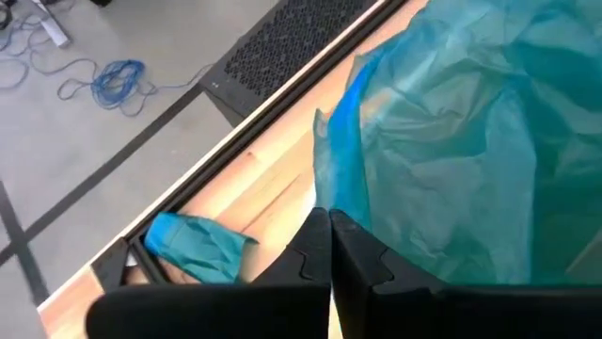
Measured from the camera, the closer of the spot at 20,230 and the spot at 337,268 is the spot at 337,268.
Between the spot at 303,138 and the spot at 92,128, the nearer to the camera turns out to be the spot at 303,138.
Relative to the camera, the spot at 210,230 sits at a depth of 425 millimetres.
Along the camera's viewing axis, the spot at 353,322 is 74 millimetres out.
